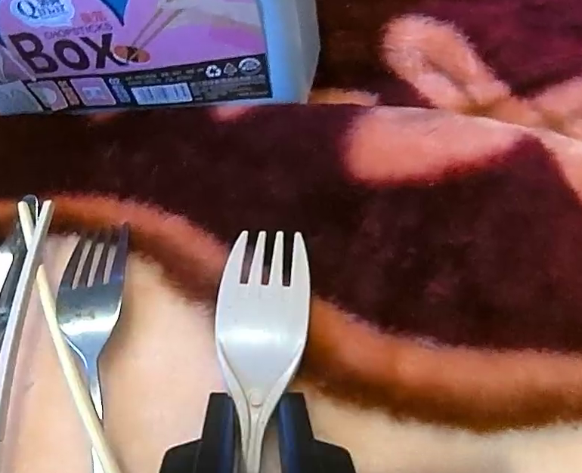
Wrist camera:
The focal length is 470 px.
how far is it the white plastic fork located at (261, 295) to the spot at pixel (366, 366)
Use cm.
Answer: My estimate is 3.6 centimetres.
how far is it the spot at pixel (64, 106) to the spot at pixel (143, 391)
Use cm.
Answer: My estimate is 15.2 centimetres.
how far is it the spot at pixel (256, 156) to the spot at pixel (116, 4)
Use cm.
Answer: My estimate is 7.9 centimetres.
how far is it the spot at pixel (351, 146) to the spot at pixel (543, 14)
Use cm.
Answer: My estimate is 15.7 centimetres.
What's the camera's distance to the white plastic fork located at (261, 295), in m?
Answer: Depth: 0.129 metres.
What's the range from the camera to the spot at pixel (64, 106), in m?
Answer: Somewhere near 0.205 metres.
